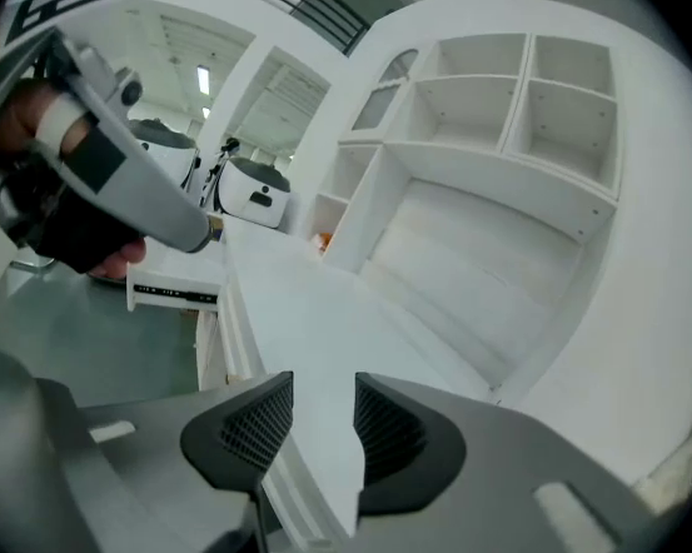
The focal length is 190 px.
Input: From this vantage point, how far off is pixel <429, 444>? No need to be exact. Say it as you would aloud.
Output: forty-six millimetres
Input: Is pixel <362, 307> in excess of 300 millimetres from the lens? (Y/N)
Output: Y
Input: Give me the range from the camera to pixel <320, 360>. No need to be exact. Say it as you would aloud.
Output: two hundred forty-four millimetres
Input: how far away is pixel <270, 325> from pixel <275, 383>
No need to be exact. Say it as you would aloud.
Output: one hundred seventy-eight millimetres
